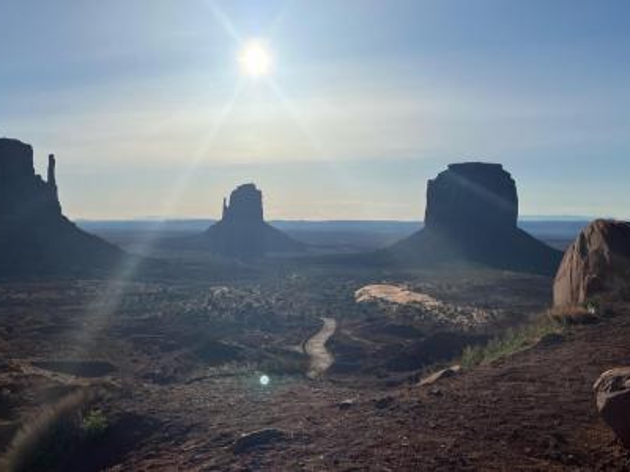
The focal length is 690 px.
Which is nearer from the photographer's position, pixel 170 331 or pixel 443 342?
pixel 443 342

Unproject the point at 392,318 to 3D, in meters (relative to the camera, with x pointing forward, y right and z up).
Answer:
(52.95, 5.83, -6.25)

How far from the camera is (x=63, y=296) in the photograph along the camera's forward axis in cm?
6825

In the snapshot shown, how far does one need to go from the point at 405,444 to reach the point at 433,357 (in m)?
23.9

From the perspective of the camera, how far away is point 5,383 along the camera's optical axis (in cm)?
2408

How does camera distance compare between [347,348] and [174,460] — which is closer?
[174,460]

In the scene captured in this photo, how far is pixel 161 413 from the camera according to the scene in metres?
13.0

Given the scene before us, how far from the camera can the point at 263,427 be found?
11.2 metres

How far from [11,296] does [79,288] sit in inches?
367

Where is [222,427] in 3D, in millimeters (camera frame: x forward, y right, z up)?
(11586, -1558, -3235)

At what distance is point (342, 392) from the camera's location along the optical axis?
15.2 m

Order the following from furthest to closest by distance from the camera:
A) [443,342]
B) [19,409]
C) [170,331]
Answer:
1. [170,331]
2. [443,342]
3. [19,409]

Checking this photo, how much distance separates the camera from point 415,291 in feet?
231

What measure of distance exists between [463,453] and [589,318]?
8.75 m

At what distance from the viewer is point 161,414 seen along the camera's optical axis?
42.2 feet

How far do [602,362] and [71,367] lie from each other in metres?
26.0

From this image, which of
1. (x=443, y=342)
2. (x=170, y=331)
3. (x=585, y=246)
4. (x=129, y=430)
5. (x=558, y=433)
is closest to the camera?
(x=558, y=433)

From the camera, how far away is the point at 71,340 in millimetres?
42731

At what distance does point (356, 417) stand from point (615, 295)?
33.9 ft

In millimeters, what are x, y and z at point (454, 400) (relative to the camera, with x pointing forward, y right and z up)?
(11544, 2261, -2692)

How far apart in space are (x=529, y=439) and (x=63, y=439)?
25.6ft

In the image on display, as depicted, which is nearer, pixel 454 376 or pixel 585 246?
pixel 454 376

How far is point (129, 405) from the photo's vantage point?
13.9m
